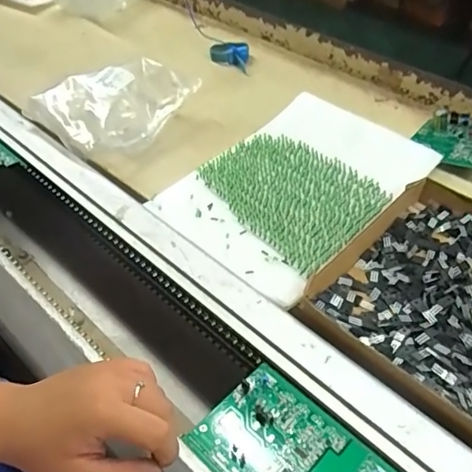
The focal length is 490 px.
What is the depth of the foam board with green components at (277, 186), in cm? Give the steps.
Edges: (148, 207), (441, 156)
True size ≈ 35.4 cm
Size in pixels = √((441 − 148)² + (207 − 156)²) = 297 px
Depth = focal length × true size / size in pixels = 490 × 35.4 / 297 = 58.4 cm
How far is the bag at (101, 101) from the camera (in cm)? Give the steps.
Edges: (37, 122), (199, 80)
True size ≈ 22.2 cm
Size in pixels = √((199 − 37)² + (122 − 80)²) = 167 px
Depth = focal length × true size / size in pixels = 490 × 22.2 / 167 = 65.1 cm
